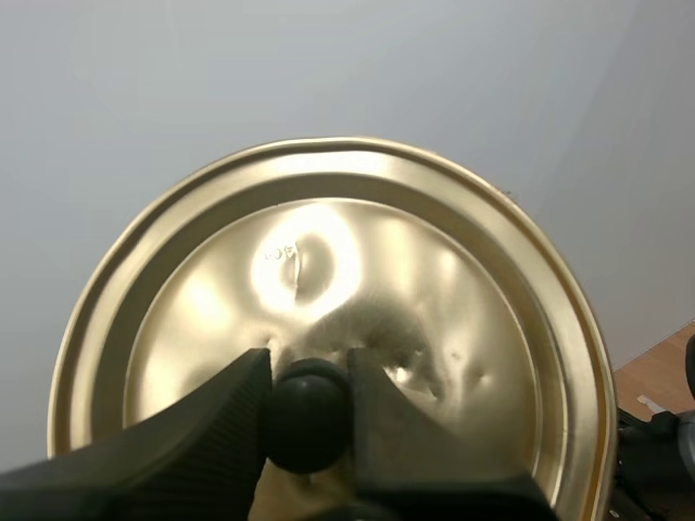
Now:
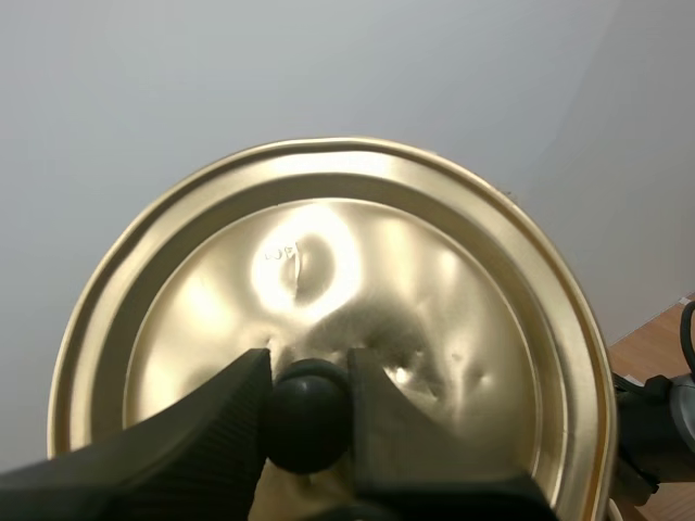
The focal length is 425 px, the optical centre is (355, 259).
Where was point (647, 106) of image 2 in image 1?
[656, 126]
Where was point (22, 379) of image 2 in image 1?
[35, 393]
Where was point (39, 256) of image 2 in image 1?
[56, 272]
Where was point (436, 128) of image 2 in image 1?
[445, 148]
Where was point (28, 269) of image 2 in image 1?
[45, 285]
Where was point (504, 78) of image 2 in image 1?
[512, 99]
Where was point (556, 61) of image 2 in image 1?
[564, 82]
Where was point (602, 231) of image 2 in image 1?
[612, 250]
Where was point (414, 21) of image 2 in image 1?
[423, 44]
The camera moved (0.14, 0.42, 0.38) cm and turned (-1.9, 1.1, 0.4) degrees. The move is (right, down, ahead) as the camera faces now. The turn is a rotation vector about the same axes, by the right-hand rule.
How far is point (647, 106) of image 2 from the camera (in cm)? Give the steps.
Same point in image 1: (656, 126)
Lens distortion: small
With the camera's turn undone = (656, 126) rotated by (1.9, -1.1, -0.4) degrees = (646, 110)
Parallax in y = 110 − 106 = 4 px, too small to triangulate
Depth by eye ≈ 52.5 cm
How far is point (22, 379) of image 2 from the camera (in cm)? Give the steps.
Same point in image 1: (35, 393)
Lens distortion: small
With the camera's turn undone = (35, 393) rotated by (1.9, -1.1, -0.4) degrees = (26, 382)
Parallax in x = 26 − 22 = 4 px, too small to triangulate
Depth by eye ≈ 43.8 cm
